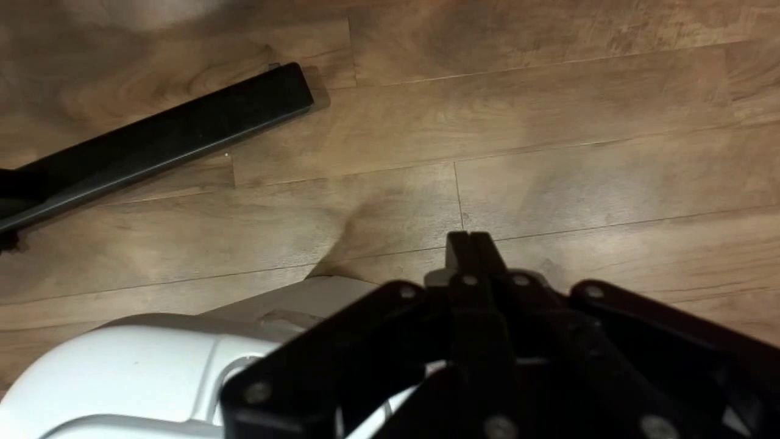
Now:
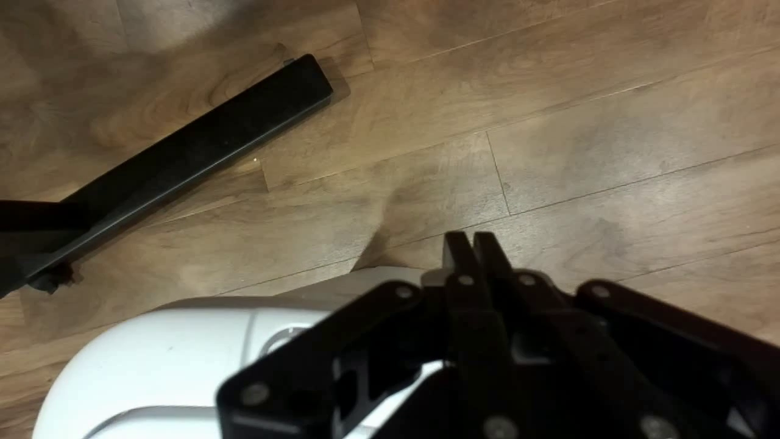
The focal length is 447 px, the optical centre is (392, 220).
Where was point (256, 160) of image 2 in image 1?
[227, 155]
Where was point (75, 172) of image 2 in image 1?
[35, 139]
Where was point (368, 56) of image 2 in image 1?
[352, 72]
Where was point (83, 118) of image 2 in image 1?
[52, 85]
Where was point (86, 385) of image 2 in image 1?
[49, 388]
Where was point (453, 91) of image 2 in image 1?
[428, 118]
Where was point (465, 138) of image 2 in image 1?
[433, 165]
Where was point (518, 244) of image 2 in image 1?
hidden
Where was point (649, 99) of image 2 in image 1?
[604, 155]
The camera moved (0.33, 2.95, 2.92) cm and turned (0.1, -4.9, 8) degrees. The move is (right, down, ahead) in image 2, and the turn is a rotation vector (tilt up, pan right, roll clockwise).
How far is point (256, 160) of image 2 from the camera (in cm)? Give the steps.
Same point in image 1: (227, 155)
Lens distortion: small
Corrected for the turn = (227, 155) rotated by (-0.1, 4.9, -8) degrees = (262, 178)
Disparity in y = 178 − 160 = 18 px
Pixels from centre = 178 − 220 = -42 px
Depth = (focal length × move down − pixels from centre × move ahead) / disparity = (447 × 2.95 − (-42) × 2.92) / 18 = (1318.65 − (-122.64)) / 18 = 1441.29 / 18 = 80.1 cm
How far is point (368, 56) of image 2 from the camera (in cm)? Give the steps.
Same point in image 1: (352, 72)
Lens distortion: small
Corrected for the turn = (352, 72) rotated by (-0.1, 4.9, -8) degrees = (370, 78)
Disparity in y = 78 − 56 = 22 px
Pixels from centre = 78 − 220 = -142 px
Depth = (focal length × move down − pixels from centre × move ahead) / disparity = (447 × 2.95 − (-142) × 2.92) / 22 = (1318.65 − (-414.64)) / 22 = 1733.29 / 22 = 78.8 cm
